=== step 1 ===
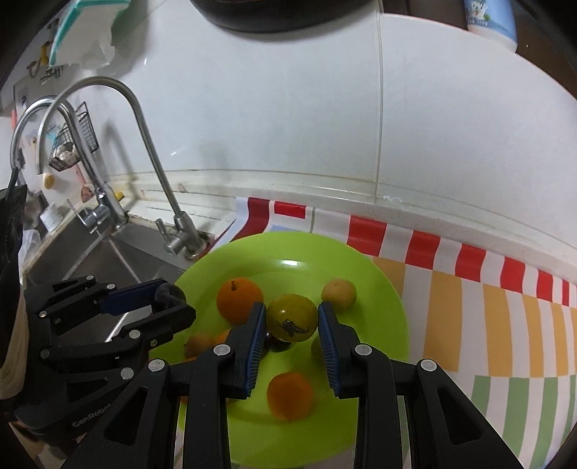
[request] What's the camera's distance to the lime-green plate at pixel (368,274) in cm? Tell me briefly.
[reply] Approximately 19.1cm.
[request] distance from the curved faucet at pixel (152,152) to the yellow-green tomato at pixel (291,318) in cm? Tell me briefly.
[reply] That's roughly 21.7cm.
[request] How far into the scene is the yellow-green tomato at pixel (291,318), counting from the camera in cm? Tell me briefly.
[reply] Maybe 11.1cm.
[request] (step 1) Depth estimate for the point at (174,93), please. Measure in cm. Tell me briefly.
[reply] The point at (174,93) sits about 22.6cm away.
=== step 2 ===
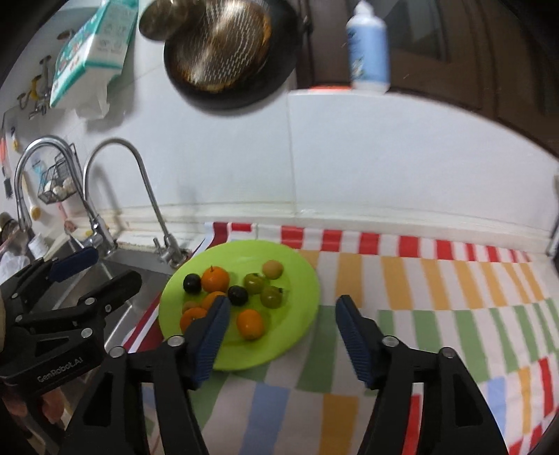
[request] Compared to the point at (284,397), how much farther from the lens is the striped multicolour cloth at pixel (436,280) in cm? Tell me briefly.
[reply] Looks like 9.4cm.
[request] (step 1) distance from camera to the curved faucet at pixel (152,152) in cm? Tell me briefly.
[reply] Depth: 18.7cm.
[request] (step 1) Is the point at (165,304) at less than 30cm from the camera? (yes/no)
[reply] Yes
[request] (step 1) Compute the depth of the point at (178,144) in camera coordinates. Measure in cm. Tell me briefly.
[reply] It's about 29.5cm away.
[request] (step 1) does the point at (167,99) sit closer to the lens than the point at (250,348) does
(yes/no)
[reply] No
